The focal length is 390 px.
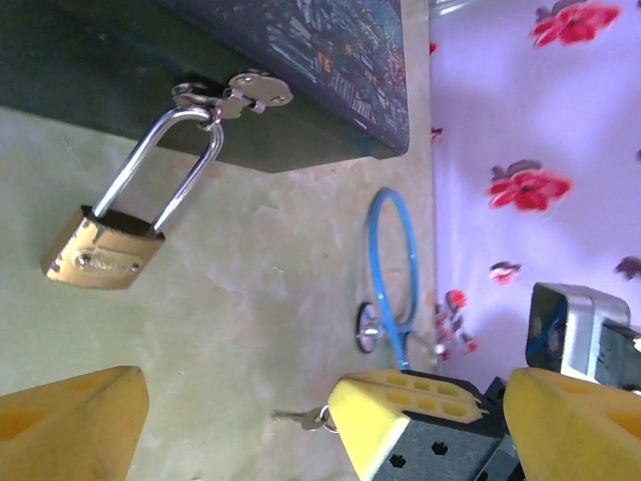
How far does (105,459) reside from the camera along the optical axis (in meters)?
0.079

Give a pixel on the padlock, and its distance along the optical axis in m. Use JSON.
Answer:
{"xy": [100, 251], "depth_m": 0.127}

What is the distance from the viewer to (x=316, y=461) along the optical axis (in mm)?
271

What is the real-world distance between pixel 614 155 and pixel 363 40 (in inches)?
23.02

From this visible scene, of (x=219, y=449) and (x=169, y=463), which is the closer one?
(x=169, y=463)

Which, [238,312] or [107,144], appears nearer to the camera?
[107,144]

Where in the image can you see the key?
(300, 417)

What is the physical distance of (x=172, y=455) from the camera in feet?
0.554

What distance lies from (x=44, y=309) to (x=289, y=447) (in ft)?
0.569

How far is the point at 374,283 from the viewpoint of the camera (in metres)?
0.359

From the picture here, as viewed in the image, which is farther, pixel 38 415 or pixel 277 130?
pixel 277 130

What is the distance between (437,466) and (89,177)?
173 millimetres

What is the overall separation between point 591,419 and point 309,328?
8.56 inches

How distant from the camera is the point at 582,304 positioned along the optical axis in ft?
0.498

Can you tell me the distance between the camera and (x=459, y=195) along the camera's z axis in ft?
2.206

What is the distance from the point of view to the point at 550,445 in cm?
7.7

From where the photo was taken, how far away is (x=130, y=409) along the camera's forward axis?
0.289ft

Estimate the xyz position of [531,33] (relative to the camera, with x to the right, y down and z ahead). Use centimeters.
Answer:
(35.3, -34.6, 65.3)

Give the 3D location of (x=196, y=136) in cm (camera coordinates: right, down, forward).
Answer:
(-5.1, -4.2, 16.1)
